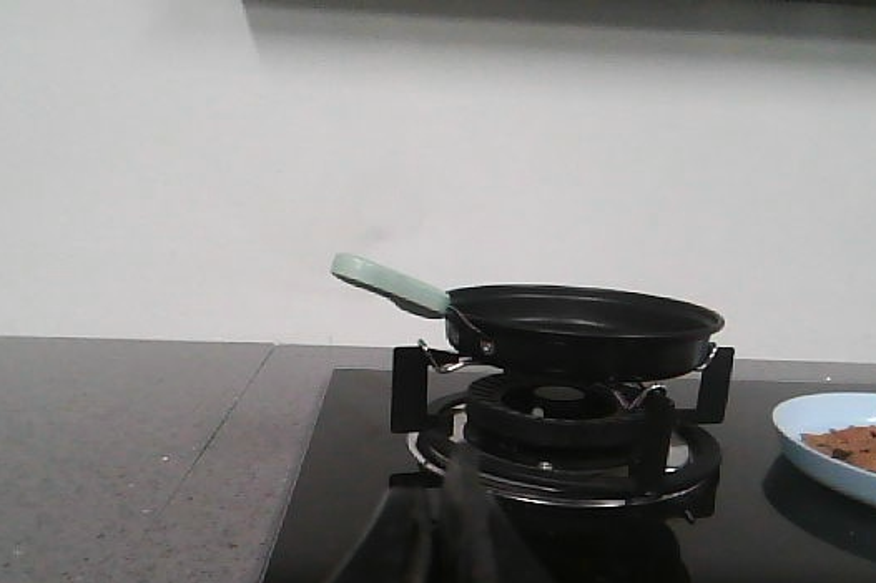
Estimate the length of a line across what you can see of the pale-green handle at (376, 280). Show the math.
Physical size ≈ 6.0 cm
Opposite edges: (332, 262), (444, 308)
Apparent size = √((444 - 332)² + (308 - 262)²) = 121 px
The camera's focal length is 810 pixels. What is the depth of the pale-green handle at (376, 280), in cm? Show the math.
Distance from the camera = focal length × physical size / apparent size = 810 × 6.0 / 121 = 40.2 cm
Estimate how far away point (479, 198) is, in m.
0.718
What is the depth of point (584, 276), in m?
0.741
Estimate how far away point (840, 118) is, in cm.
71.2
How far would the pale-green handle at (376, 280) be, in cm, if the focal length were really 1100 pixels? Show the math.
Distance from the camera = focal length × physical size / apparent size = 1100 × 6.0 / 121 = 54.5 cm
